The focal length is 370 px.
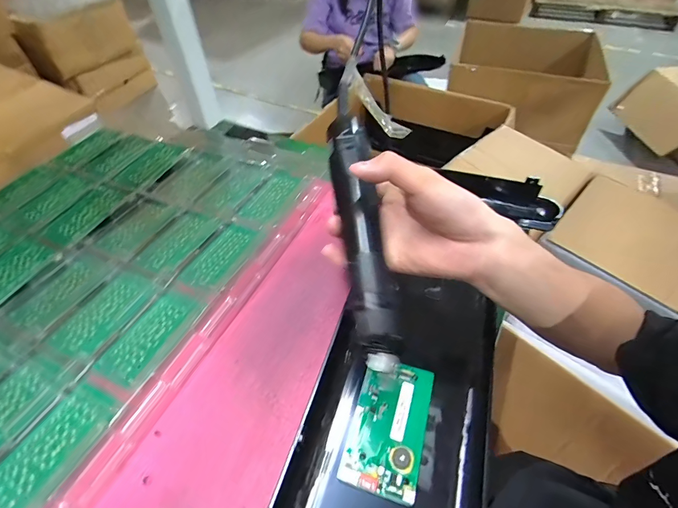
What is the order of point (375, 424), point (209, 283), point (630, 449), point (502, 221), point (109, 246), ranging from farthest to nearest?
point (630, 449) → point (109, 246) → point (209, 283) → point (375, 424) → point (502, 221)

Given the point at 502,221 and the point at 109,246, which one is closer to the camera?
the point at 502,221

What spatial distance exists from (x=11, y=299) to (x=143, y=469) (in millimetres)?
268

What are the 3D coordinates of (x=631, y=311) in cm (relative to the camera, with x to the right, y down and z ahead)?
(26.4, 5.2, 33.1)

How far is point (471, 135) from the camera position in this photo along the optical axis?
4.274ft

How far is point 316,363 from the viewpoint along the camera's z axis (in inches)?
13.92

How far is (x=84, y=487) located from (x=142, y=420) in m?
0.057

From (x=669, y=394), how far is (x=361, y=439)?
0.254 meters

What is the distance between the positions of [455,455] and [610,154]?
2.305m

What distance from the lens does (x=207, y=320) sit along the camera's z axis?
1.248 ft

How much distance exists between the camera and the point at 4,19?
5.516ft

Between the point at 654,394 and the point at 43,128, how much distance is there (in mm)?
1311

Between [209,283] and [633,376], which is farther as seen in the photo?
[209,283]

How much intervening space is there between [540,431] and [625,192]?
0.584 m

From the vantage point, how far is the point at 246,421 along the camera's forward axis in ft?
1.068

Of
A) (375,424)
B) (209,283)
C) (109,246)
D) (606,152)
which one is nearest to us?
(375,424)

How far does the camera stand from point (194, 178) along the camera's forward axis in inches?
21.22

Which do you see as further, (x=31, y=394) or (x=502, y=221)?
(x=31, y=394)

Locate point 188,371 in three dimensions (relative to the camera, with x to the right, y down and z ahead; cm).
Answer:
(-14.2, 11.0, 34.5)

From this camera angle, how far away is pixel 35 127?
3.142ft

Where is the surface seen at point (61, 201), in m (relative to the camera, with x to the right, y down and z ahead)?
(-0.381, -0.072, 0.503)

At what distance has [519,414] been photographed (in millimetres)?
655

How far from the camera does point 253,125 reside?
2.283 m
